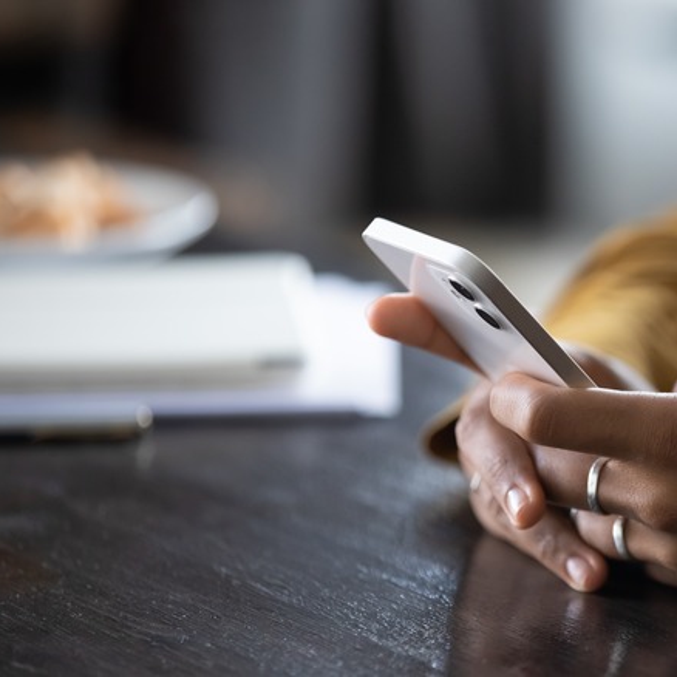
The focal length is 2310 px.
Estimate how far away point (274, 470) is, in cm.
84.5
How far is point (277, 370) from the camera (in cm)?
94.1
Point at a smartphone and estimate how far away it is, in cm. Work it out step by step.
Position in the image: (473, 305)
Opposite edges: (371, 223), (591, 387)
Size in the image = sqrt((591 - 371)**2 + (387 - 223)**2) = 274 px
Actual size ~ 8.3 cm
Depth = focal length * actual size / size in the image = 2310 * 8.3 / 274 = 70.0 cm
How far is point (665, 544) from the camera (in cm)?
70.5
